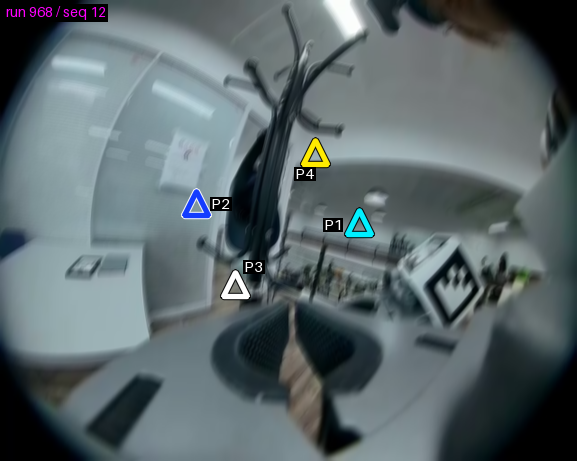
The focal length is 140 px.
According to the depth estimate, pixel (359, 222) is 3.75 m from the camera.
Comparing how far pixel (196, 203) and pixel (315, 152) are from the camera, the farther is pixel (315, 152).
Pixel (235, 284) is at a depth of 2.14 m.
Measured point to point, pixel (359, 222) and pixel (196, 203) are 3.95 m apart.
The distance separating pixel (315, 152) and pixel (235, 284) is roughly 2.51 m.
